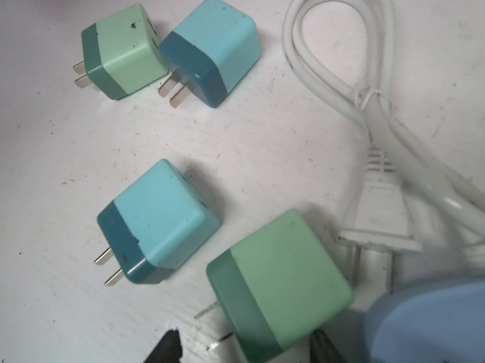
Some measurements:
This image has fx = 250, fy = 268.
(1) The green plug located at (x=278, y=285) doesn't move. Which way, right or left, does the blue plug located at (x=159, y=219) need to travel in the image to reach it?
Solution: right
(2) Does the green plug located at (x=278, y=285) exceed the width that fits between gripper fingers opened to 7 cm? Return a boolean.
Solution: false
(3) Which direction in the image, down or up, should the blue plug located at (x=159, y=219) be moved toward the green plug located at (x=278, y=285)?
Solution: down
